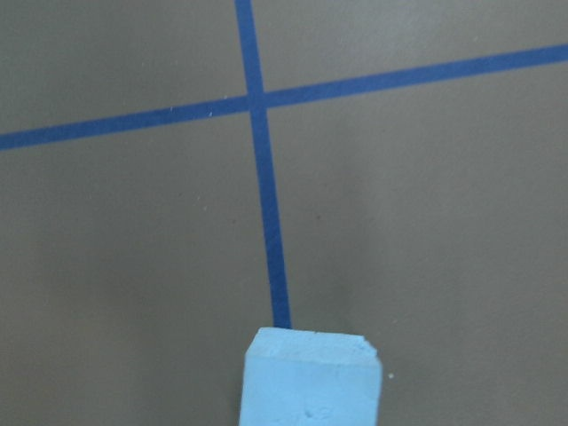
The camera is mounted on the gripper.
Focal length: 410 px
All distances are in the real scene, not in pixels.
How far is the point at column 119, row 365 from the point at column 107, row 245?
About 2.8 inches.

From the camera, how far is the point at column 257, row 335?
The depth is 8.4 inches.

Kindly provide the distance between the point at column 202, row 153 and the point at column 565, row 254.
8.4 inches

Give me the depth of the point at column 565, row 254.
The depth is 8.9 inches.

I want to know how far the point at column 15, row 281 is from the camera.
About 9.7 inches.

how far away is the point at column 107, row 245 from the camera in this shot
The point at column 107, row 245 sits about 9.6 inches away.

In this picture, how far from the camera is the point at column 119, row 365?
I'd say 9.4 inches.

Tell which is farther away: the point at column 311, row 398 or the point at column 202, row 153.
The point at column 202, row 153.

